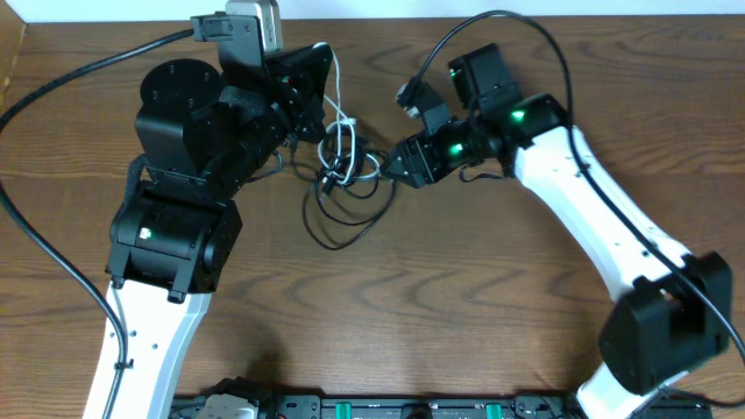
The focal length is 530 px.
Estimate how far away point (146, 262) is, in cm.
39.4
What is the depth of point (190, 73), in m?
0.387
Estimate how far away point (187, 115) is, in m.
0.365
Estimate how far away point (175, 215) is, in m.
0.404
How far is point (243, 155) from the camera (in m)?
0.451
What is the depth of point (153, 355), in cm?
38.7
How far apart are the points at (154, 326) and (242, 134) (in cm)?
17.0
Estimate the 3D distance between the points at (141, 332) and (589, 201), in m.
0.392
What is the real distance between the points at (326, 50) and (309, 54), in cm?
3.3
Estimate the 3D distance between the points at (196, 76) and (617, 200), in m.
0.373
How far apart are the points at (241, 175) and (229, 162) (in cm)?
1.7
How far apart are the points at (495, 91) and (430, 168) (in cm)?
12.9
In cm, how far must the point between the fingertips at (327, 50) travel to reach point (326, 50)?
1.2
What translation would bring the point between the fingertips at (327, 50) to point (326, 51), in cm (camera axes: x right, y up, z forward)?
0.0, -0.5, -1.2
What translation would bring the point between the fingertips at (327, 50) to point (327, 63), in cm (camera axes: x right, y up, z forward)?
0.1, -1.5, -0.7
